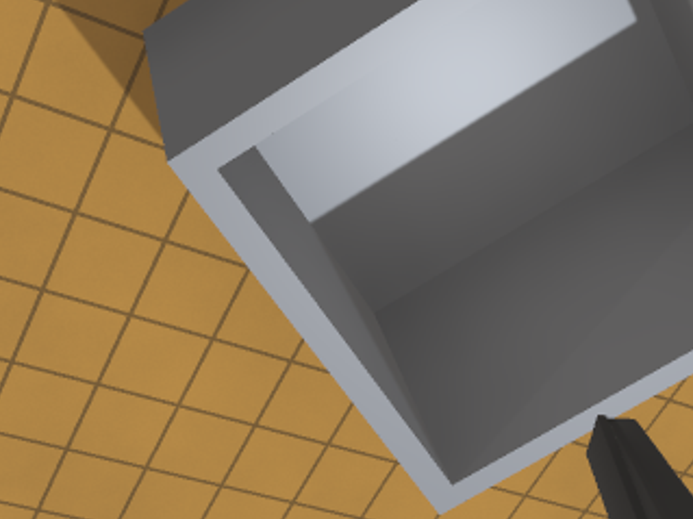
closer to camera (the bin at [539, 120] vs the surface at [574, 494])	bin at [539, 120]
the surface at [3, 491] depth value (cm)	28.4
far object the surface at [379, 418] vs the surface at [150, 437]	surface at [150, 437]
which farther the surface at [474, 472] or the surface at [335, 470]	surface at [335, 470]
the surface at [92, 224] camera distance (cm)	24.7
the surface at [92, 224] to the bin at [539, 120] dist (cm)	11.4
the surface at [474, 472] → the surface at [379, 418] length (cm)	2.8
